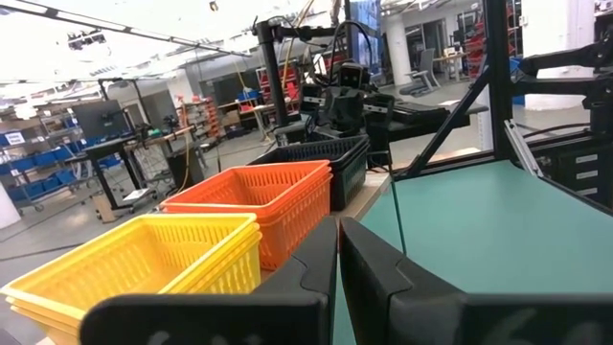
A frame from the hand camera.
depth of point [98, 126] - 3.68 m.
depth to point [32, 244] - 3.05 m.
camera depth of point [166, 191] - 3.63 m.
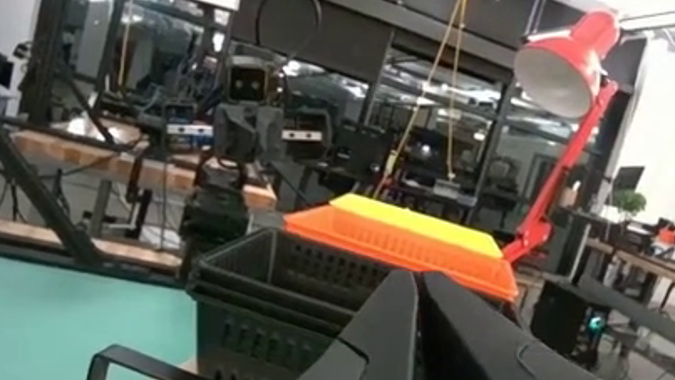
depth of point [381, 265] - 0.33 m.
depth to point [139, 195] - 1.67 m.
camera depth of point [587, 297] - 3.40 m.
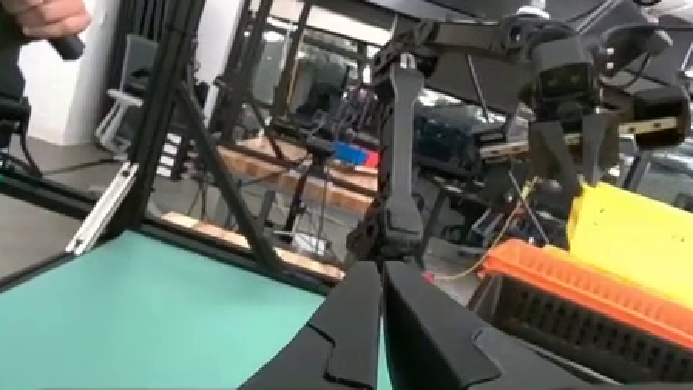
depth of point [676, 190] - 4.51 m.
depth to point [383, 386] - 0.54 m.
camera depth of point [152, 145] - 0.70 m.
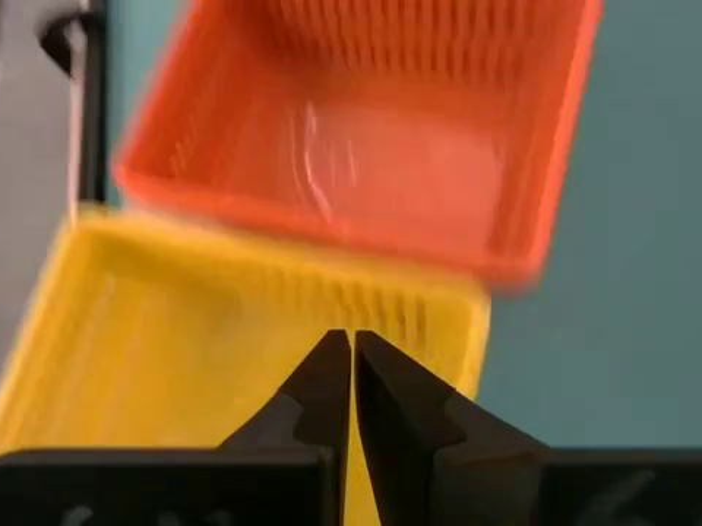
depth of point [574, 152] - 0.37 m.
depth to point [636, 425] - 0.32 m.
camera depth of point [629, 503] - 0.04 m.
